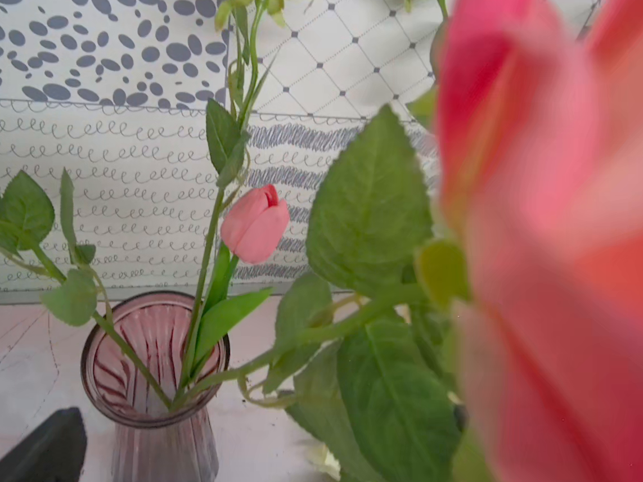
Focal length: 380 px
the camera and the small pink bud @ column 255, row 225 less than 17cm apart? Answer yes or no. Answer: No
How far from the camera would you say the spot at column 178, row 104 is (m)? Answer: About 0.396m
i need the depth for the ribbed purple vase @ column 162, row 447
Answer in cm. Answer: About 26.8cm
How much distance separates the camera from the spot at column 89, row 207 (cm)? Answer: About 44.4cm
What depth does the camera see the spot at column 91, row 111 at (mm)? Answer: About 372mm
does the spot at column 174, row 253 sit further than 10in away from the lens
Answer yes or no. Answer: Yes
